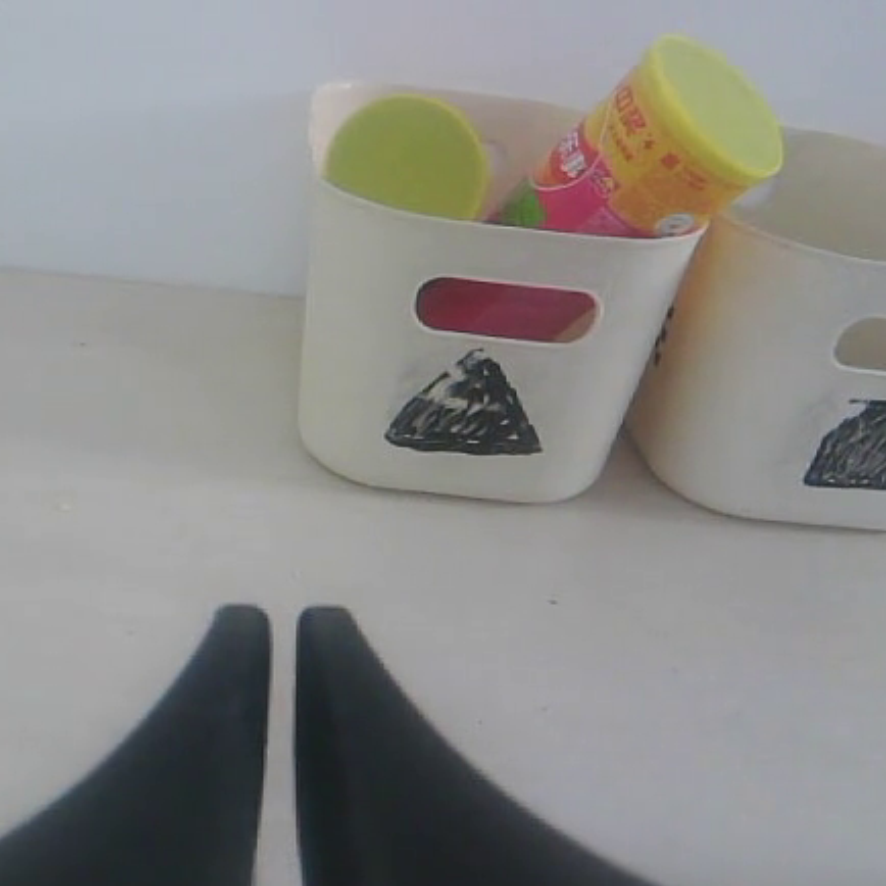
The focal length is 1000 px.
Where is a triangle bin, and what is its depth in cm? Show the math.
Location: (484, 307)
Opposite edges: (307, 279), (665, 312)
Span in the image = sqrt((665 - 307)**2 + (312 - 279)**2) = 360 px
Physical span ~ 15.7 cm
Depth = focal length * physical span / span in the image = 1000 * 15.7 / 360 = 43.6 cm
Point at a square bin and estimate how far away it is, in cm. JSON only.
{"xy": [844, 350], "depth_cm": 44.5}
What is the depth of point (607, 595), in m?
0.445
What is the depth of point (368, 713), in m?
0.089
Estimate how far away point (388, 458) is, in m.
0.475
